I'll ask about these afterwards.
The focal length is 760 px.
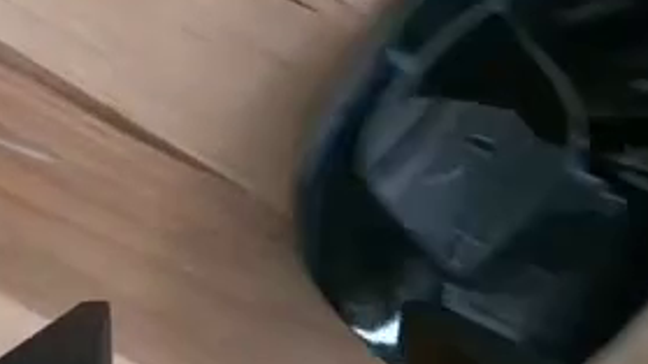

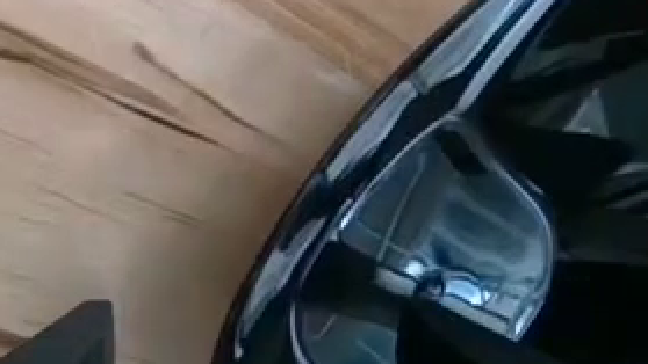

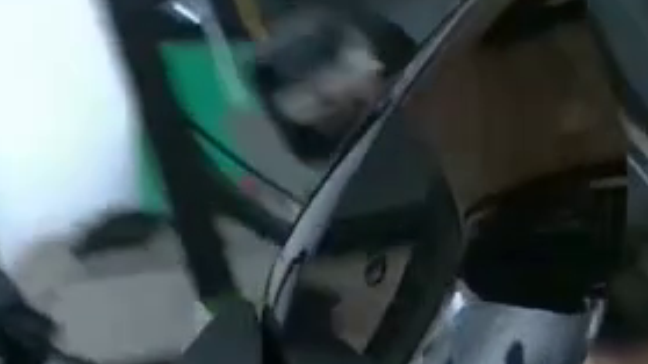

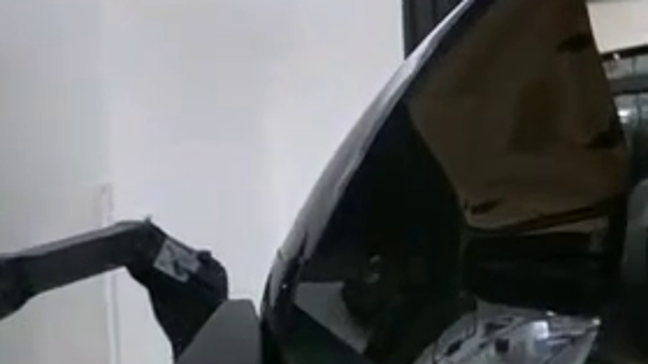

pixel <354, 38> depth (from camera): 351.3 cm
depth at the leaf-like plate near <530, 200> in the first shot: 15.5 cm
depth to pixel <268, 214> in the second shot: 11.2 cm
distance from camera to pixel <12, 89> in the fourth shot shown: 329.2 cm
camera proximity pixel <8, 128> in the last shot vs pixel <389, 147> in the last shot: pixel <389, 147> in the last shot
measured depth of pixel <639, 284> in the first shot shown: 16.7 cm
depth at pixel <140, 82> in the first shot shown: 14.4 cm
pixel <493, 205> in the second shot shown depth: 11.1 cm
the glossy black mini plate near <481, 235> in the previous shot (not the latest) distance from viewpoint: 14.0 cm
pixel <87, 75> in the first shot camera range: 14.0 cm
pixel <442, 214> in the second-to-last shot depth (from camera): 13.0 cm
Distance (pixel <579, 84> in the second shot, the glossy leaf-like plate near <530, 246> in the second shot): 2.4 cm
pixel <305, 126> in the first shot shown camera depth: 15.6 cm
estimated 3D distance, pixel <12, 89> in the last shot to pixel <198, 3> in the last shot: 94.9 cm
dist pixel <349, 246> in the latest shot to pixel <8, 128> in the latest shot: 351.6 cm
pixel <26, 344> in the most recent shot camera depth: 338.2 cm
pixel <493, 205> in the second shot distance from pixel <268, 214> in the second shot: 3.2 cm
